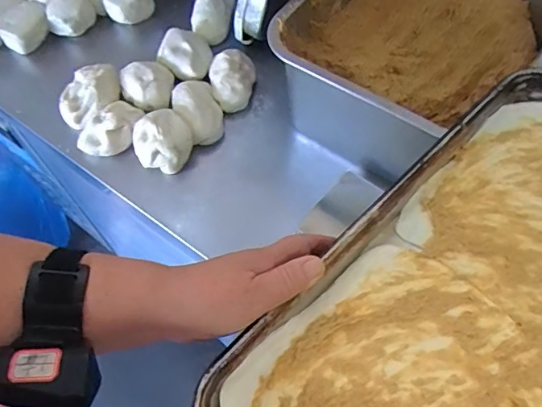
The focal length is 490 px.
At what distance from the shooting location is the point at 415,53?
62.4 centimetres

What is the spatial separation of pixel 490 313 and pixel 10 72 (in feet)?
2.328

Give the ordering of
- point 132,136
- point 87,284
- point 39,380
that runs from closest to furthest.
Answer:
point 39,380, point 87,284, point 132,136

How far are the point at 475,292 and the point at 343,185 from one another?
259mm

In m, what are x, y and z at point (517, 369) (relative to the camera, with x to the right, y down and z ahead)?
(0.160, 0.108, 0.326)

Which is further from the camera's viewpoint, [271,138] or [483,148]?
[271,138]

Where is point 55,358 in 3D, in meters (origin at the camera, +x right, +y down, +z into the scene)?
(-0.129, 0.093, 0.290)

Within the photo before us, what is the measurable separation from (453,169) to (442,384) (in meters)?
0.170

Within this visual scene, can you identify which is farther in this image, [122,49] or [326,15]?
[122,49]

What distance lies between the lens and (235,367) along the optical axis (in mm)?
324

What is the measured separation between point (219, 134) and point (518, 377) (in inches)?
17.29

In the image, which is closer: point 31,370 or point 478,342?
point 31,370

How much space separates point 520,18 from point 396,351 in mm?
517

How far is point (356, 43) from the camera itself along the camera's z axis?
2.021ft

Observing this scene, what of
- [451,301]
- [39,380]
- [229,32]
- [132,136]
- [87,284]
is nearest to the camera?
[39,380]

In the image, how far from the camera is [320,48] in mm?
618

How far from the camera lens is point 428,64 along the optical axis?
2.035ft

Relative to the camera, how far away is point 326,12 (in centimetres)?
60.1

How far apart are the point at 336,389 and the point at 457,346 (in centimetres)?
8.7

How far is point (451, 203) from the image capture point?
1.263 ft

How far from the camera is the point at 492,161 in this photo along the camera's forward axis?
0.403 m

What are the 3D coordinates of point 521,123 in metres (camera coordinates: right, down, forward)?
(0.212, -0.068, 0.421)

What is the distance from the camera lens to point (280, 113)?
665 millimetres
